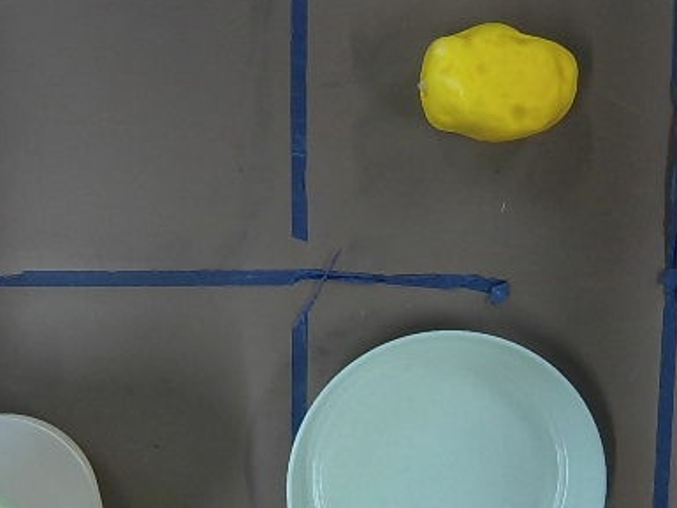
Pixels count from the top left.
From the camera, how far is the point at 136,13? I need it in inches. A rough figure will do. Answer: Looks like 20 in.
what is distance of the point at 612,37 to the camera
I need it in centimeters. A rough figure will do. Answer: Its depth is about 52 cm.
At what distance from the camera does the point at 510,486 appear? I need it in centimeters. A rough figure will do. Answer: Its depth is about 53 cm.
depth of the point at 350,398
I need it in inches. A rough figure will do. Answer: 20 in from the camera.
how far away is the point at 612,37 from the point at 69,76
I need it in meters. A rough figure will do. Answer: 0.34 m or so.
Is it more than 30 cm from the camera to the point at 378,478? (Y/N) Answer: Y
